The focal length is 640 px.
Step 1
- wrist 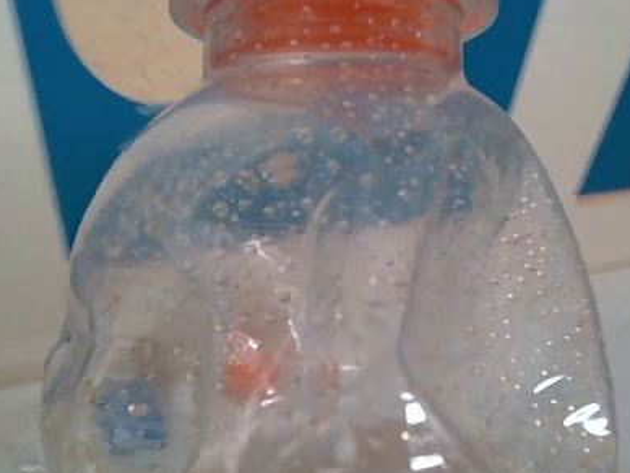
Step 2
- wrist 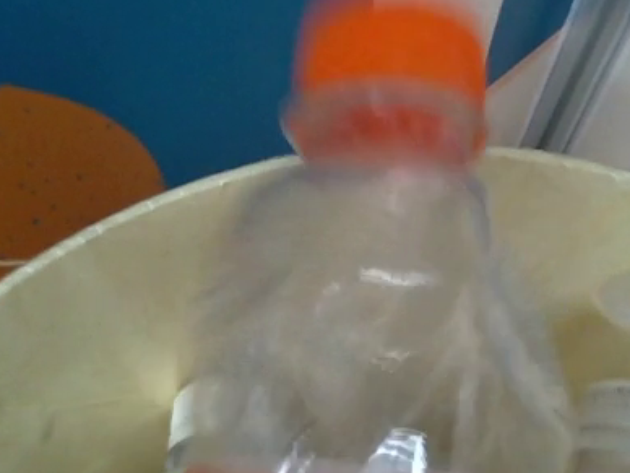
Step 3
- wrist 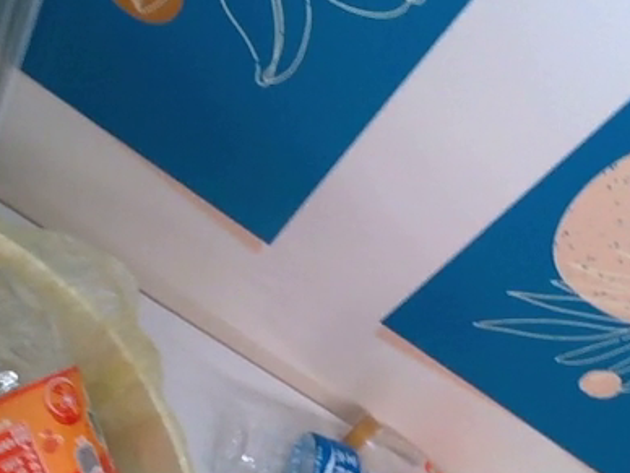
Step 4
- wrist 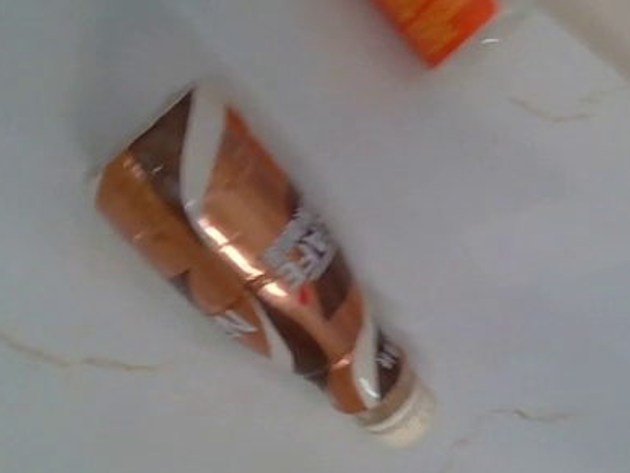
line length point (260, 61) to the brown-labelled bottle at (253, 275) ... 12.1 centimetres
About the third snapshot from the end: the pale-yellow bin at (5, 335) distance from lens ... 13.4 centimetres
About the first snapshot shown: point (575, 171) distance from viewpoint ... 69.7 centimetres
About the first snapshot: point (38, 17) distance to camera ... 43.9 centimetres
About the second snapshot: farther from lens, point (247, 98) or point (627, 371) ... point (247, 98)
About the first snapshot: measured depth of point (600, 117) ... 65.9 centimetres
